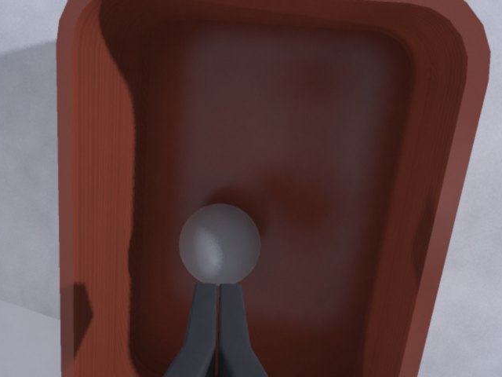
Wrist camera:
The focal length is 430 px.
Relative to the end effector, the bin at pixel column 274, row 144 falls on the right.
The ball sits 5.3 cm from the gripper's fingertips.
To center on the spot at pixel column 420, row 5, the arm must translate right.
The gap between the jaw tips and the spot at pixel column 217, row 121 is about 10.5 cm.
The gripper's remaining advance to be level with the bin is 9.5 cm.
